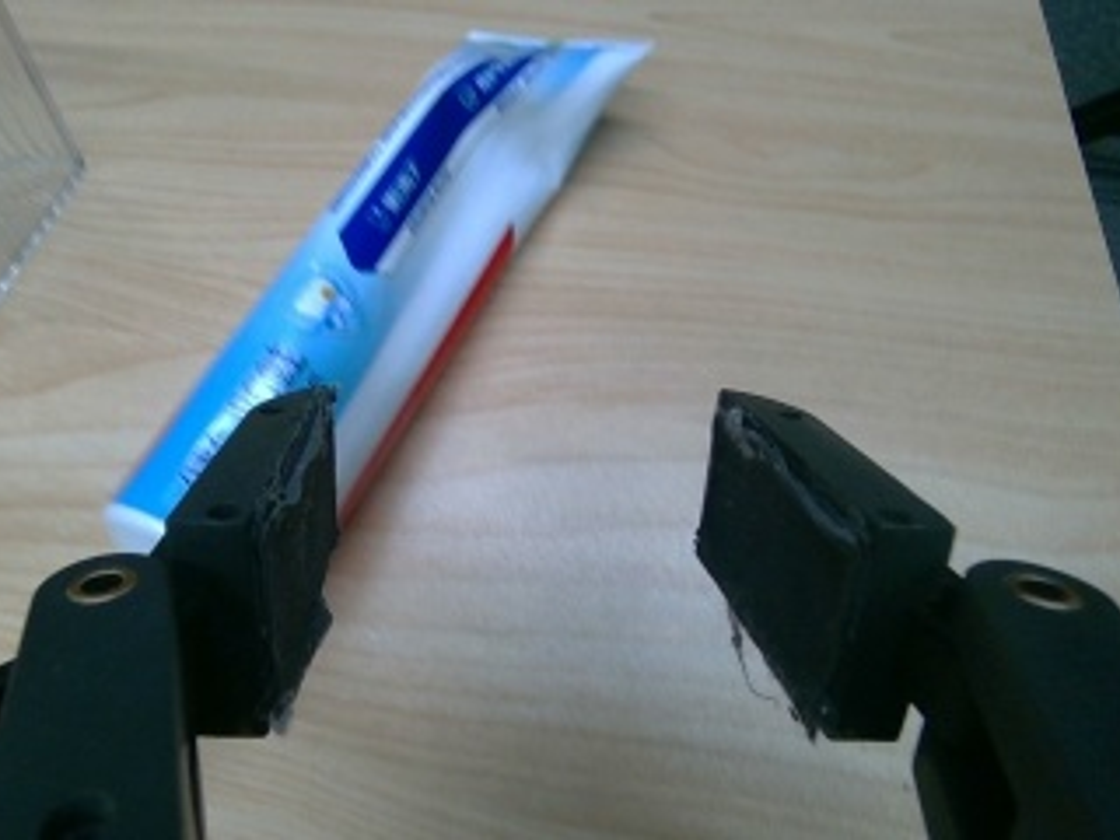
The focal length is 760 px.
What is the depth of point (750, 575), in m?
0.090
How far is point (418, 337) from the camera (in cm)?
16.5
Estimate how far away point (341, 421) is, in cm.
14.8
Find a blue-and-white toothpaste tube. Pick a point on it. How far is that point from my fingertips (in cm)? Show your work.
Where the fingertips would meet: at (520, 464), depth ≈ 11.2 cm
Blue-and-white toothpaste tube: at (355, 323), depth ≈ 15.2 cm
Ahead = object depth - fingertip depth = 15.2 - 11.2 = 4.0 cm
Right of the fingertips ≈ -3.0 cm
Down from the fingertips ≈ -2.6 cm
Distance = √(ahead² + right² + down²) = √(4.0² + (-3.0)² + (-2.6)²) = 5.6 cm
